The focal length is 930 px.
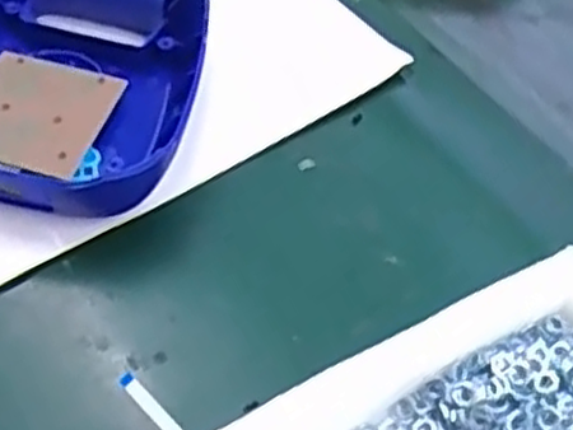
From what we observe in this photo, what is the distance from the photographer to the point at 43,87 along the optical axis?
0.504 m

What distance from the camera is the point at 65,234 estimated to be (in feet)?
1.557

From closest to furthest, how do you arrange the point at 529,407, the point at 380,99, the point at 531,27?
the point at 529,407, the point at 380,99, the point at 531,27

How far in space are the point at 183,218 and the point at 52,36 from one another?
145 mm

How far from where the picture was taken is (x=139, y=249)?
18.73 inches

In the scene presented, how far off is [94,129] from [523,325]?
0.240m

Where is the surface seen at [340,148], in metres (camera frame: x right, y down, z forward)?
(0.030, -0.038, 0.524)

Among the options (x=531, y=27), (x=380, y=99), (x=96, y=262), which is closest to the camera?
(x=96, y=262)

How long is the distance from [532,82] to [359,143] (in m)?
0.121

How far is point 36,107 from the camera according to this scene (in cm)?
49.1

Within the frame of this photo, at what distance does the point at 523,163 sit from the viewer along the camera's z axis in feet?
1.727

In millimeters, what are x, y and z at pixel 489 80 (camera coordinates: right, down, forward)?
(123, -81, 563)

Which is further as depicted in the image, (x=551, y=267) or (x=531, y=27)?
(x=531, y=27)

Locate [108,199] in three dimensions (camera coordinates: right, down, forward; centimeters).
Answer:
(-9.0, -0.8, 46.8)

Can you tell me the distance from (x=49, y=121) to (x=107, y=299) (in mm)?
103

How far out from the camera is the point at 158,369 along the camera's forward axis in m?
0.436

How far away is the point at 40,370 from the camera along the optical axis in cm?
42.3

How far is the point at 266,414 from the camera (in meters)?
0.382

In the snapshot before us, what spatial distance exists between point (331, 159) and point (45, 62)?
169 mm

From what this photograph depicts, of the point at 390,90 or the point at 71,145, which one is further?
the point at 390,90

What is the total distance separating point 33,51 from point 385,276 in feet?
0.793

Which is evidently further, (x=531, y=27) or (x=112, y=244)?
(x=531, y=27)

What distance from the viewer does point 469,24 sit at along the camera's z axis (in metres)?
0.604
